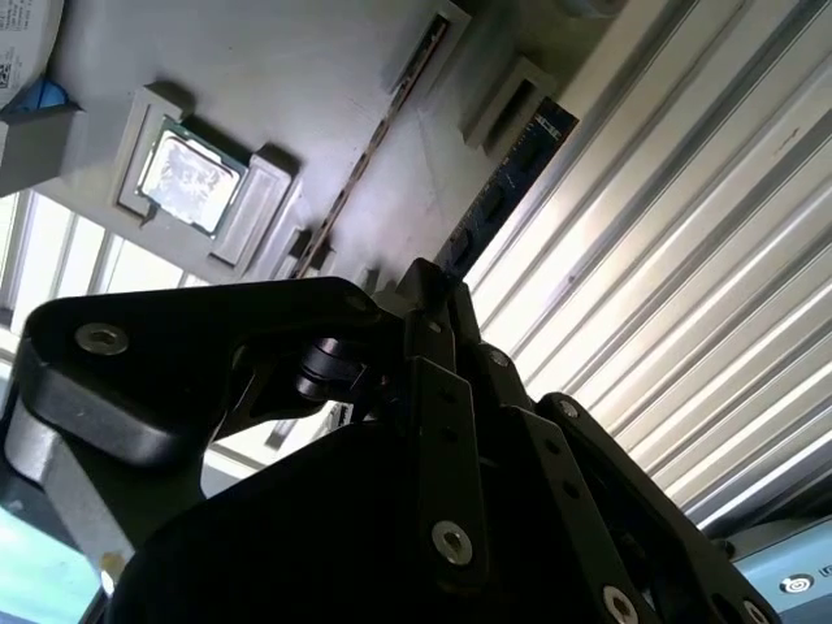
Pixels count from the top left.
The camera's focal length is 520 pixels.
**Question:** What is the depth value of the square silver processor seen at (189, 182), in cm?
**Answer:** 20.8 centimeters

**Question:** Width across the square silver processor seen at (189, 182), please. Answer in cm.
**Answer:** 3.4 centimeters

